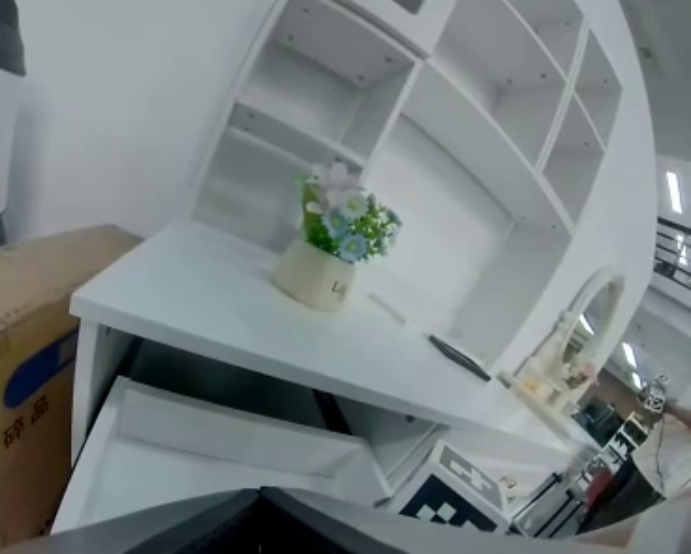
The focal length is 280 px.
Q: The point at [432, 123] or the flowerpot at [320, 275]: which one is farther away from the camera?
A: point at [432, 123]
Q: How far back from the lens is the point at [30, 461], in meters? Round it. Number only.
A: 0.18
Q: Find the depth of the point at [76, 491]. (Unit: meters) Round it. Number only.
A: 0.10
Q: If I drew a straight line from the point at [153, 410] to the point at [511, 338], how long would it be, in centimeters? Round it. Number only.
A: 101
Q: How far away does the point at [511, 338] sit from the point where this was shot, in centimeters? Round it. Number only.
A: 91
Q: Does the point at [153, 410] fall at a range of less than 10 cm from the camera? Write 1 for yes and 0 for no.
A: 0
